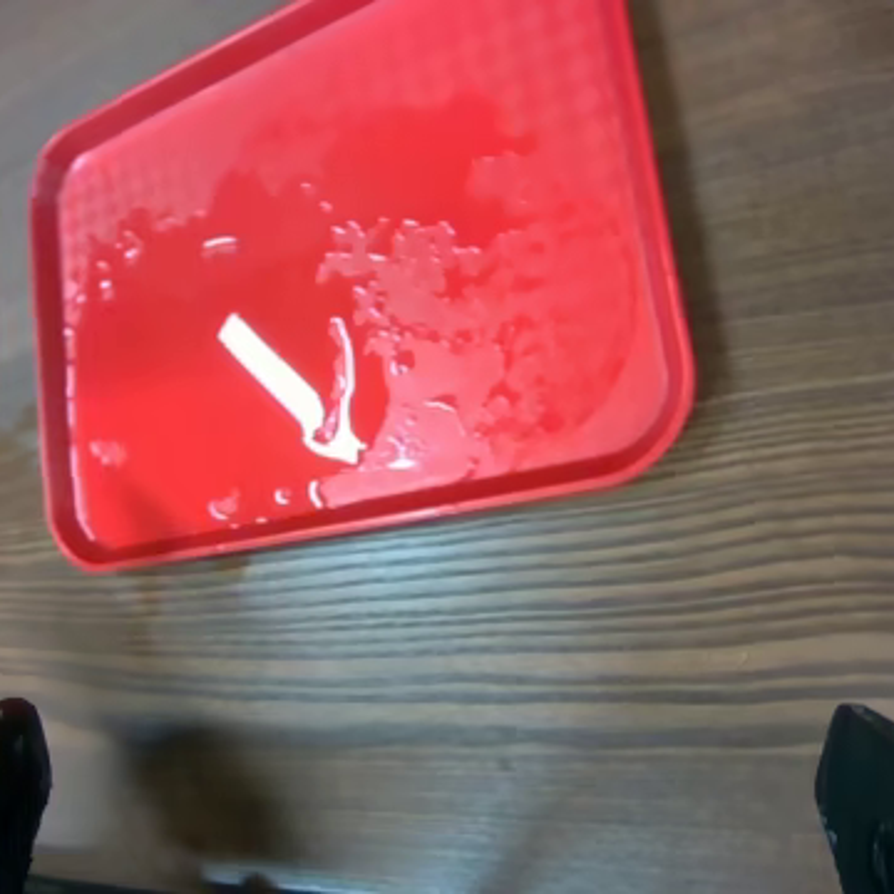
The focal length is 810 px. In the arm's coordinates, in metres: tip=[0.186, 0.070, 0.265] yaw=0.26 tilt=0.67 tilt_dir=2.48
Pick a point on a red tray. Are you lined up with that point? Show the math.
Red tray: at (366, 334)
Where the gripper would land if it went straight down: (718, 578)
Offset right in the image: about -0.176 m
Offset up in the image: about 0.123 m
Image right, in the arm's axes = (cos(yaw), sin(yaw)) = (cos(0.26), sin(0.26)) = (0.966, 0.257)
Image up, in the arm's axes = (-sin(yaw), cos(yaw)) = (-0.257, 0.966)
Move = offset right * image right + offset up * image up = -0.176 * (0.966, 0.257) + 0.123 * (-0.257, 0.966) = (-0.202, 0.074) m
New position = tip + move = (0.186, 0.070) + (-0.202, 0.074) = (-0.016, 0.144) m
Distance to move = sqrt((-0.202)^2 + 0.074^2) = 0.215 m
Lined up (within 0.02 m)? 0.215 >= 0.02, so no
